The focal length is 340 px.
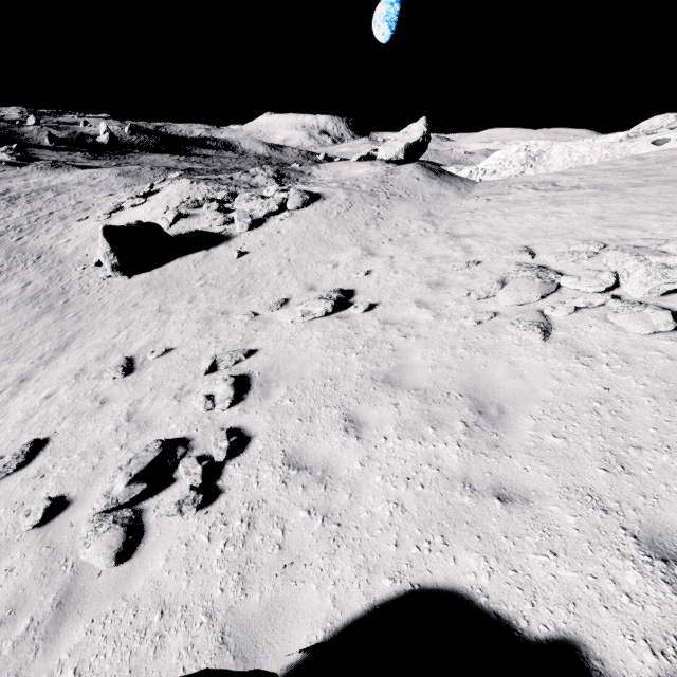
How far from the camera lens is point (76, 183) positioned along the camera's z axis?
37531mm

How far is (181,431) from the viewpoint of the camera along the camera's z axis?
6.45m

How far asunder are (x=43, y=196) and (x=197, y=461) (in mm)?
39852

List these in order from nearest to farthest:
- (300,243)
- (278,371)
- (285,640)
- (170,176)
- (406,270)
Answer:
(285,640), (278,371), (406,270), (300,243), (170,176)

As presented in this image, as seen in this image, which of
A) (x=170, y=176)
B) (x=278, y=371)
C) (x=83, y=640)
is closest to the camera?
(x=83, y=640)

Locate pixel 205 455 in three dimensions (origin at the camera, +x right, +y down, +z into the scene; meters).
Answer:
(-2.26, 1.99, 5.77)

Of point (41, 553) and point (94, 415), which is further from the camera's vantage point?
point (94, 415)

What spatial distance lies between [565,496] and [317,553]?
9.47 ft

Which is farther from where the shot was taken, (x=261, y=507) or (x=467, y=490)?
(x=261, y=507)

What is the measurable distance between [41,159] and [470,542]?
8222 cm

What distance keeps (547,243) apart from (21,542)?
13.1 m

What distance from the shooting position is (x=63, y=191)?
33281 mm

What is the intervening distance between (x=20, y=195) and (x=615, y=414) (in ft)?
154

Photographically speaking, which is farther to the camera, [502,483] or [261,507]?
[261,507]

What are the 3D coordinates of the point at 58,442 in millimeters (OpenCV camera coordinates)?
(-5851, 2179, 7078)

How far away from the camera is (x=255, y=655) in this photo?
3.31 m

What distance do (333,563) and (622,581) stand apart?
2.76 metres

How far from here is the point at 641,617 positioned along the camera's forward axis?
9.34 feet

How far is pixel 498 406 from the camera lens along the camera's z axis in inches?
200

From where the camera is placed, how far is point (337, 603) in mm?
3508

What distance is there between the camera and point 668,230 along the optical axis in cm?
837

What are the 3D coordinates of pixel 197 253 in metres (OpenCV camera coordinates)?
(-6.84, -4.12, 16.39)

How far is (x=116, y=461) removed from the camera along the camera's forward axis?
6145 millimetres
